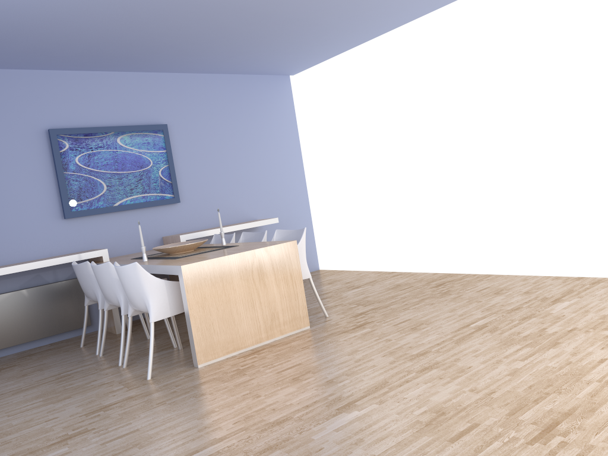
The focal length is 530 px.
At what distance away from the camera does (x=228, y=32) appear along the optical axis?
16.5 feet

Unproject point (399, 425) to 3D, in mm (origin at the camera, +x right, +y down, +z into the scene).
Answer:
(420, 870, 2321)

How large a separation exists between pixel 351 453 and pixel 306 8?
383 cm

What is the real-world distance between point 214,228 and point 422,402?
3.87 meters

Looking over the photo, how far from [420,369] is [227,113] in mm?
4517

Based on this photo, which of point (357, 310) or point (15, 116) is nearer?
point (357, 310)

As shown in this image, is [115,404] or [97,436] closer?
[97,436]

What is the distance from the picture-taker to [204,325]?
12.0ft

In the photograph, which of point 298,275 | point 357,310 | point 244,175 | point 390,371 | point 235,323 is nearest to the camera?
point 390,371

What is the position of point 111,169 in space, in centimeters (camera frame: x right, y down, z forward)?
(-203, -62, 558)

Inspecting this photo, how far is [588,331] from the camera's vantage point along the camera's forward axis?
3145 mm

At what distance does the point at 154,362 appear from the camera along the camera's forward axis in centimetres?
394

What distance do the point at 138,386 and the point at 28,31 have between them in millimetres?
2951

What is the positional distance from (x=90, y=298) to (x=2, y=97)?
2.16 metres

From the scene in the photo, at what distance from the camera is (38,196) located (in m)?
5.19

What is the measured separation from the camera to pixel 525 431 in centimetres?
210

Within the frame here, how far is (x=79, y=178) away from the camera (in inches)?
212

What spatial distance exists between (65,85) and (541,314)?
16.1 feet

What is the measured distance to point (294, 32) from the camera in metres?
5.32

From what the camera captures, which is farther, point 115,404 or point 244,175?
point 244,175

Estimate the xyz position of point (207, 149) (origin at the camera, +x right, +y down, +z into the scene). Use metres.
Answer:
(-1.16, -0.94, 6.36)

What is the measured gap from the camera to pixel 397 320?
406 centimetres

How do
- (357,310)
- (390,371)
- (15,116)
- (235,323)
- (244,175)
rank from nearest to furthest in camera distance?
(390,371), (235,323), (357,310), (15,116), (244,175)
